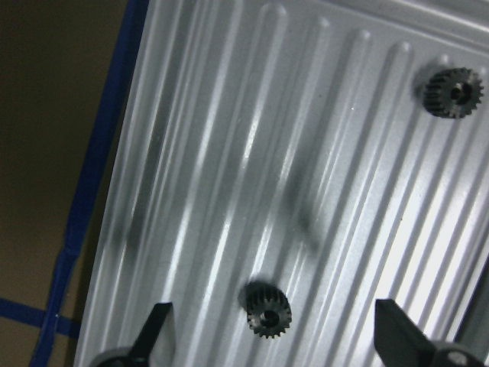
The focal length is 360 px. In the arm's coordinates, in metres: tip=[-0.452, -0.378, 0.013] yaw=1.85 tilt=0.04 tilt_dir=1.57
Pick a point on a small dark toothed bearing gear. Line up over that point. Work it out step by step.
Small dark toothed bearing gear: at (452, 92)
Going straight down, the gripper lands at: (270, 303)
Gap right in the picture ~ 0.083 m
Gap up in the picture ~ 0.096 m
Picture right, in the arm's axes = (cos(yaw), sin(yaw)) = (cos(1.85), sin(1.85)) = (-0.276, 0.961)
Picture up, in the arm's axes = (-sin(yaw), cos(yaw)) = (-0.961, -0.276)
Move = gap right * picture right + gap up * picture up = 0.083 * (-0.276, 0.961) + 0.096 * (-0.961, -0.276) = (-0.115, 0.053) m
Target = tip + move = (-0.452, -0.378) + (-0.115, 0.053) = (-0.567, -0.325) m
Length of the move = sqrt((-0.115)**2 + 0.053**2) = 0.127 m
Lined up already (within 0.02 m)? 0.127 >= 0.02, so no
